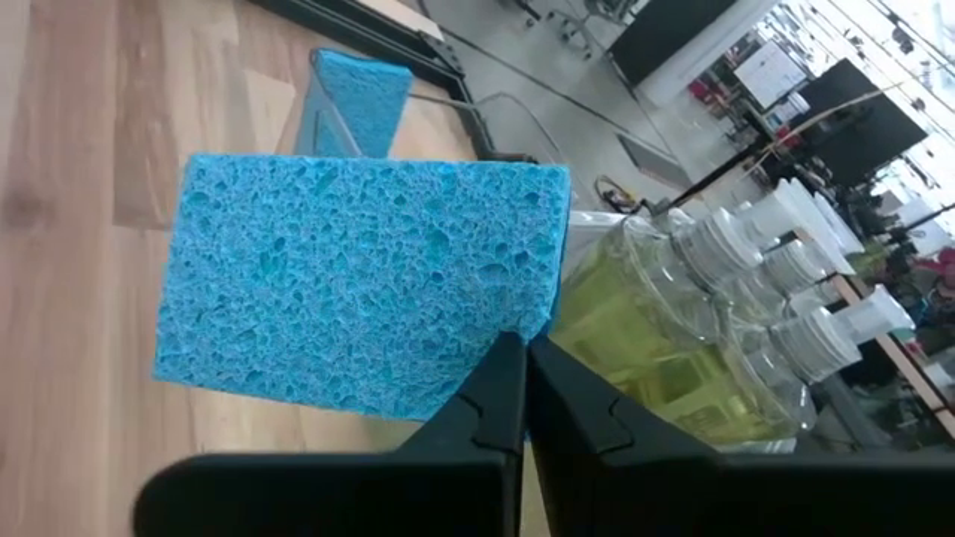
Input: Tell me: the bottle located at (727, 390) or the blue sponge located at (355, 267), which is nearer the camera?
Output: blue sponge
